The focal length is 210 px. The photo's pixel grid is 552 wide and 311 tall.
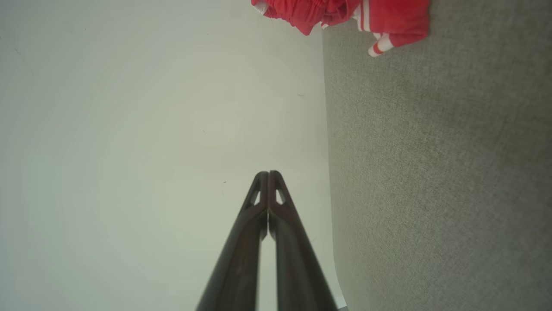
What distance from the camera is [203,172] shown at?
0.500 meters

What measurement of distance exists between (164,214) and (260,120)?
0.351 m

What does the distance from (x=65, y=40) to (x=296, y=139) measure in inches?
18.30

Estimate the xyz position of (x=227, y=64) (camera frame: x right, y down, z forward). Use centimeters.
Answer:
(-8.5, -16.5, 38.7)

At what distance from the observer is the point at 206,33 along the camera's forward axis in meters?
0.357

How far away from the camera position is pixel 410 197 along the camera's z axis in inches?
6.55

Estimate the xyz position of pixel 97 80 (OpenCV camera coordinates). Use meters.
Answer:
(-0.318, -0.133, 0.371)

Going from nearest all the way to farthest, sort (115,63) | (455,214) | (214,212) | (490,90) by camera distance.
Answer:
(490,90) < (455,214) < (115,63) < (214,212)

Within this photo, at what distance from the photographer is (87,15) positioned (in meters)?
0.330

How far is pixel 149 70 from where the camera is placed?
0.372 m

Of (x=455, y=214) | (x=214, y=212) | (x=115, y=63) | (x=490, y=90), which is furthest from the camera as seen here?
(x=214, y=212)

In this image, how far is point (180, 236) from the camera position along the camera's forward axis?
596 millimetres

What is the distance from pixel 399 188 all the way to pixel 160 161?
46.2 cm

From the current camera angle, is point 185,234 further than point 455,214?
Yes

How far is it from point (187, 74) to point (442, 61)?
1.244 ft

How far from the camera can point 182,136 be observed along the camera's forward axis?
17.57 inches

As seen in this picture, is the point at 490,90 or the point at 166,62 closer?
the point at 490,90

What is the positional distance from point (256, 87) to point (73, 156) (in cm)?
41.8

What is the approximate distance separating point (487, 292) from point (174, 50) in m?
0.466

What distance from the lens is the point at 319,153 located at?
52.3 centimetres

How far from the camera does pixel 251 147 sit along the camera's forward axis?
1.594 feet

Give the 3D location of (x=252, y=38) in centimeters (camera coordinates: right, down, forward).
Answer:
(-3.8, -20.5, 37.2)

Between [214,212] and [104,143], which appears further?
[214,212]
